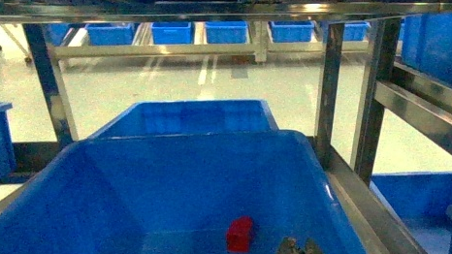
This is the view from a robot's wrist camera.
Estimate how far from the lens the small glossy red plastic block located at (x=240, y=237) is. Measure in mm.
572 mm
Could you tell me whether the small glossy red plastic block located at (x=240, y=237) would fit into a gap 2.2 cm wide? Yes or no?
no
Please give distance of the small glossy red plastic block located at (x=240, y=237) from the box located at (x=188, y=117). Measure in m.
0.516 m
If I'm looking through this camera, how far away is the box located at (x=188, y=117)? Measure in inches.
39.5 in
